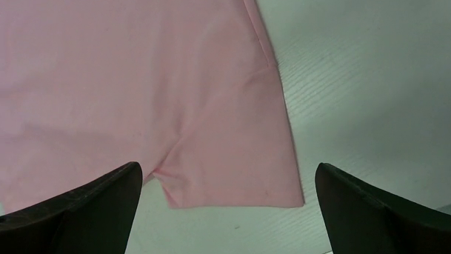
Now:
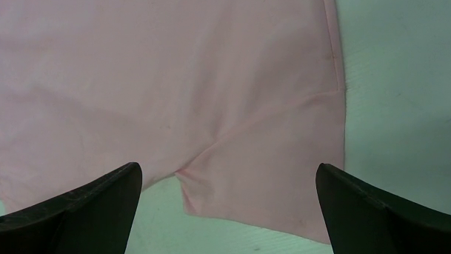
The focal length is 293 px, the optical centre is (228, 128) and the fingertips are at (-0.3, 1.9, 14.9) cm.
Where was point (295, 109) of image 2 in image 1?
[238, 92]
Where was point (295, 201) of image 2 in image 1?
[258, 175]
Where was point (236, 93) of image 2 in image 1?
[188, 90]
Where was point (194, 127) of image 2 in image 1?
[160, 128]
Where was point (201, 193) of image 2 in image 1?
[179, 187]
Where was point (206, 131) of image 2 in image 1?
[171, 130]
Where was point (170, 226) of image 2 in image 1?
[161, 224]
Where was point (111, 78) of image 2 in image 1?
[86, 103]
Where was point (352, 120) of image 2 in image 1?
[288, 90]
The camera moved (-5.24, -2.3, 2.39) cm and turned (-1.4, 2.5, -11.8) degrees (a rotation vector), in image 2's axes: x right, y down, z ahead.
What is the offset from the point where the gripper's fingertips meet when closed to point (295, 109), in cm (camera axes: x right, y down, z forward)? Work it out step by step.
Match in image 1: (238, 92)
Lens distortion: small
Corrected for the turn = (238, 92) rotated by (1.4, -2.5, 11.8) degrees = (233, 86)
Shift in x = 233 - 295 = -62 px
Pixels from centre = 233 - 228 = 5 px
Depth = (focal length * move right - pixels from centre * move ahead) / shift = (293 * (-5.24) - 5 * 2.39) / (-62) = (-1535.32 - 11.95) / (-62) = -1547.27 / (-62) = 25.0 cm
Right of the camera = (x - centre x) * depth / focal length = (295 - 228) * 25.0 / 293 = 5.7 cm
Down from the camera = (y - centre y) * depth / focal length = (109 - 128) * 25.0 / 293 = -1.6 cm
From the fingertips = (right, down, depth) - fingertips = (5.7, -1.6, 25.0) - (-0.3, 1.9, 14.9) = (6.0, -3.5, 10.1) cm
Would closing now pinch that exact spot? no
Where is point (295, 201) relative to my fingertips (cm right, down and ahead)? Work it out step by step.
Match in image 1: (258, 175)
Lens distortion: small
Corrected for the turn = (258, 175) rotated by (1.4, -2.5, 11.8) degrees = (236, 171)
Shift in x = 236 - 295 = -59 px
Pixels from centre = 236 - 228 = 8 px
Depth = (focal length * move right - pixels from centre * move ahead) / shift = (293 * (-5.24) - 8 * 2.39) / (-59) = (-1535.32 - 19.12) / (-59) = -1554.44 / (-59) = 26.3 cm
Right of the camera = (x - centre x) * depth / focal length = (295 - 228) * 26.3 / 293 = 6.0 cm
Down from the camera = (y - centre y) * depth / focal length = (201 - 128) * 26.3 / 293 = 6.6 cm
From the fingertips = (right, down, depth) - fingertips = (6.0, 6.6, 26.3) - (-0.3, 1.9, 14.9) = (6.3, 4.7, 11.4) cm
Would closing now pinch that exact spot? no
